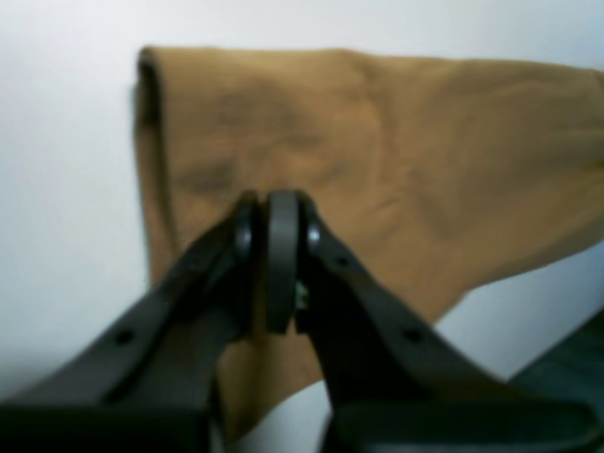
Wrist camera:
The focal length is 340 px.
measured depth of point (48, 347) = 4in
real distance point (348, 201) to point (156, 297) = 4in
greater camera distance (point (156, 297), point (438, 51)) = Point (438, 51)
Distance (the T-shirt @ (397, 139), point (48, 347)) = 6in
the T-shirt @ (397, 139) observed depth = 6in
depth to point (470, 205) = 8in
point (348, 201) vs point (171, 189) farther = Point (348, 201)
